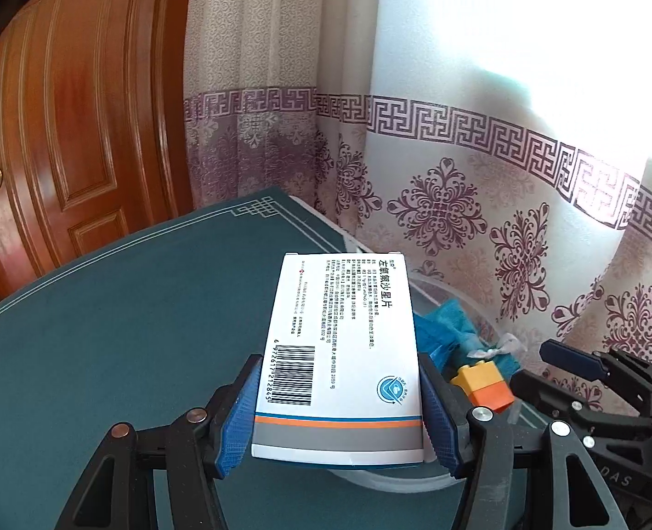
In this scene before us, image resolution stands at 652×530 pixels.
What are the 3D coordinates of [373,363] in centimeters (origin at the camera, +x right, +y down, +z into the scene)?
(1.8, 3.8, 10.4)

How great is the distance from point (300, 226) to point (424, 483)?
0.381m

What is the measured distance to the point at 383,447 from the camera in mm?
83

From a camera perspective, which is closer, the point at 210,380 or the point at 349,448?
the point at 349,448

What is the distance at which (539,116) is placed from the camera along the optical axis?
207 millimetres

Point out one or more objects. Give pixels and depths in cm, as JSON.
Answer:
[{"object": "white medicine box", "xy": [339, 347], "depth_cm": 11.0}, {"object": "green table mat", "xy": [132, 310], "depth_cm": 28.0}]

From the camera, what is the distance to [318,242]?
406 millimetres

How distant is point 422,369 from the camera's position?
0.326 ft

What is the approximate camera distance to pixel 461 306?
0.910 ft

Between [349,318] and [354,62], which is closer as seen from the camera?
[349,318]

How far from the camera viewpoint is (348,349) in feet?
0.357

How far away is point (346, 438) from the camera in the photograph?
8.6 cm

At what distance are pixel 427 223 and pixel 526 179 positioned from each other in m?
0.155

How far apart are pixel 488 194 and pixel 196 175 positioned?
489mm

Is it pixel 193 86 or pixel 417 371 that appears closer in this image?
pixel 417 371

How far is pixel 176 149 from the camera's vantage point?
692 mm

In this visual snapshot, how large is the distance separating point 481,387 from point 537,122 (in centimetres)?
27.3

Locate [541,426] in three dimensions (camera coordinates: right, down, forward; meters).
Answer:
(0.206, 0.153, 0.179)
